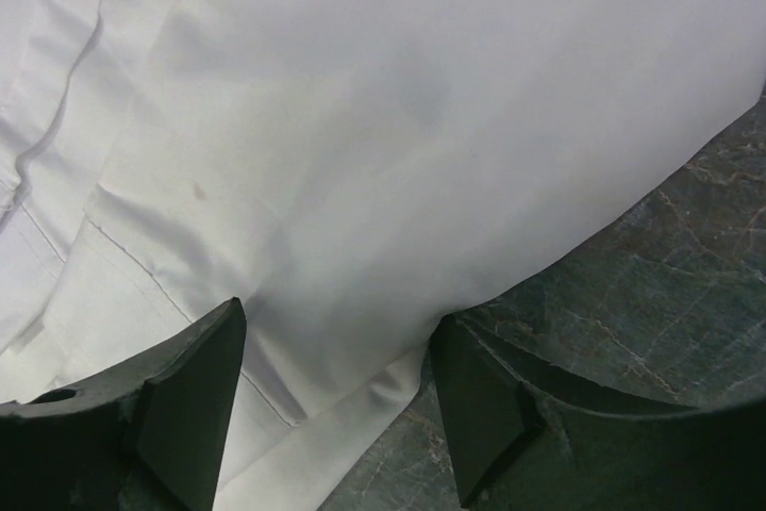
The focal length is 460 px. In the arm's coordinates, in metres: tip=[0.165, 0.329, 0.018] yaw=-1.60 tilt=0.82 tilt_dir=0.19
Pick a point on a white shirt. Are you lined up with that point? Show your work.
White shirt: at (331, 160)
Spot straight below the gripper: (335, 308)
Offset right in the picture ≈ 0.000 m
Offset up in the picture ≈ 0.047 m
Picture right, in the arm's axes = (cos(yaw), sin(yaw)) = (cos(-1.60), sin(-1.60)) = (-0.029, -1.000)
Picture up, in the arm's axes = (-sin(yaw), cos(yaw)) = (1.000, -0.029)
Move = offset right × picture right + offset up × picture up = 0.000 × (-0.029, -1.000) + 0.047 × (1.000, -0.029) = (0.047, -0.001) m
Target = tip + move = (0.165, 0.329) + (0.047, -0.001) = (0.212, 0.328) m
Length of the move = √(0.047² + (-0.001)²) = 0.047 m
Lined up (within 0.02 m)? 0.047 ≥ 0.02, so no
